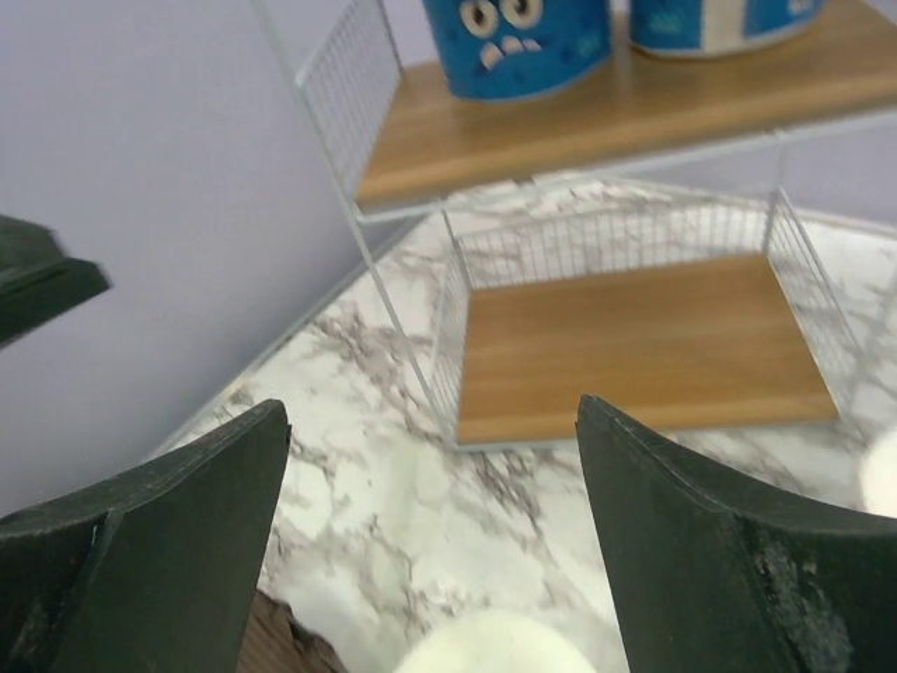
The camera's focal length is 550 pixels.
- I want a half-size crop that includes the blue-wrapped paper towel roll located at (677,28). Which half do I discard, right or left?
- left
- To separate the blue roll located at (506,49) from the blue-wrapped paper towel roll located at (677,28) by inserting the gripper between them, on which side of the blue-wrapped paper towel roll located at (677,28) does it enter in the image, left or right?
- left
